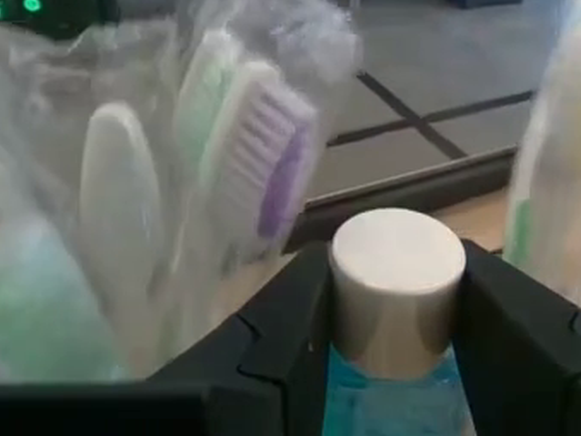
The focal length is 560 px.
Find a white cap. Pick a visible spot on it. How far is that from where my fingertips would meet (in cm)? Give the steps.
Where the fingertips would meet: at (392, 253), depth ≈ 11.0 cm
White cap: at (396, 251), depth ≈ 9.4 cm
Forward = object depth − fingertip depth = 9.4 − 11.0 = -1.6 cm
Right of the fingertips ≈ -0.1 cm
Down from the fingertips ≈ -0.3 cm
Distance = √(forward² + right² + down²) = √((-1.6)² + (-0.1)² + (-0.3)²) = 1.6 cm
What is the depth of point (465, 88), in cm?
264.4
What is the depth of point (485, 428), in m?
0.082
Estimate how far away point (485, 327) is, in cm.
8.1
